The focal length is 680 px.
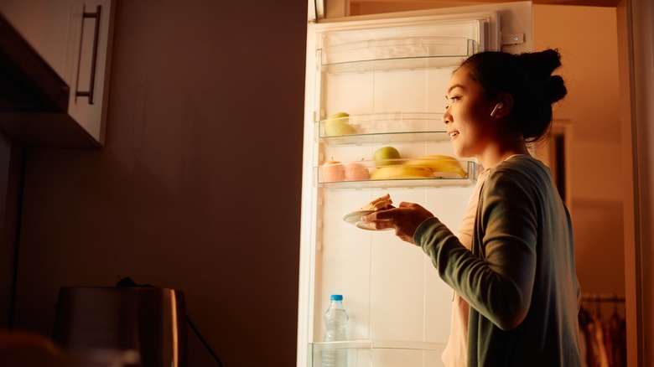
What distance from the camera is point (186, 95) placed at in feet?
4.47

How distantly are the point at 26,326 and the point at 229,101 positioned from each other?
22.5 inches

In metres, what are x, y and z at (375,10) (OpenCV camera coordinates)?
(0.22, -0.80, 3.16)

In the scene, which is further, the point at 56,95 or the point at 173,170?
the point at 173,170

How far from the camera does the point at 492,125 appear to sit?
1314mm

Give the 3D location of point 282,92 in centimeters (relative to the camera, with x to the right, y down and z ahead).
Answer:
(-9, -18, 136)

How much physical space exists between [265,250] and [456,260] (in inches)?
14.9

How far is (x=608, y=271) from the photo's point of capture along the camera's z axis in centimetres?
353

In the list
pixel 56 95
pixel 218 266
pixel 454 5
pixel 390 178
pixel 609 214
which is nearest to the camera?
pixel 56 95

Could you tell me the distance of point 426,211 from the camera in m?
1.27

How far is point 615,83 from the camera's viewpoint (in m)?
3.58

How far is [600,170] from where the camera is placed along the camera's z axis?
3.53 meters

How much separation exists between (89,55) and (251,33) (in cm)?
32

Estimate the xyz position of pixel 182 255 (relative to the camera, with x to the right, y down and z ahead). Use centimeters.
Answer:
(-28, 14, 131)

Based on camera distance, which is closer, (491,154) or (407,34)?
(491,154)

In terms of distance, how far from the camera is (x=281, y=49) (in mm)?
1371

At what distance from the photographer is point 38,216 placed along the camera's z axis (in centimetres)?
131

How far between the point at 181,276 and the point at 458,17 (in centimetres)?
106

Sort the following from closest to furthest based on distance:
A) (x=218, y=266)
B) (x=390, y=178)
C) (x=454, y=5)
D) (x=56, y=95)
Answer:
(x=56, y=95)
(x=218, y=266)
(x=390, y=178)
(x=454, y=5)

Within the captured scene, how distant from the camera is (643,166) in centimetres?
222

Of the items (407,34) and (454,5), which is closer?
(407,34)

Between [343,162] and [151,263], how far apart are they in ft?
2.23

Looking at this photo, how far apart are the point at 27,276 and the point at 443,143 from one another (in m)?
1.07
